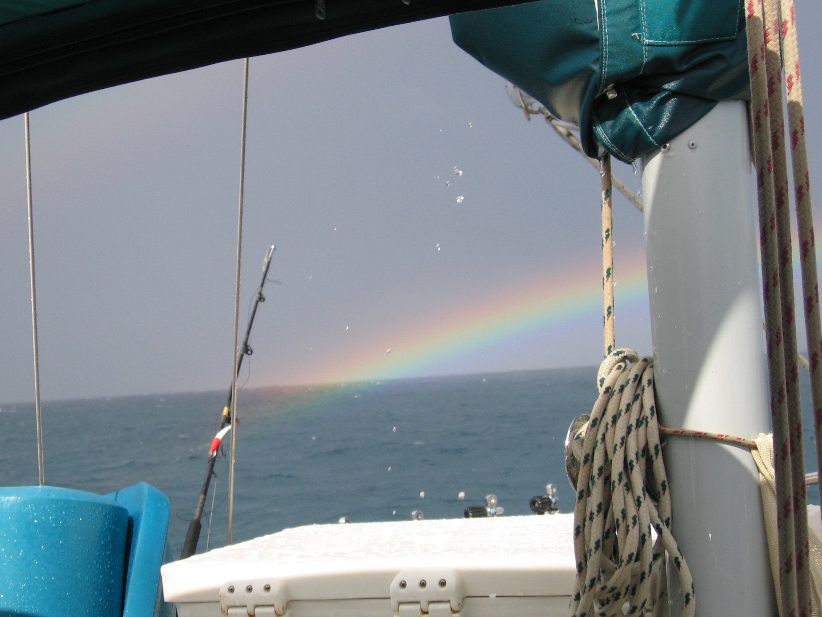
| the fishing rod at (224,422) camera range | 451.1 cm |
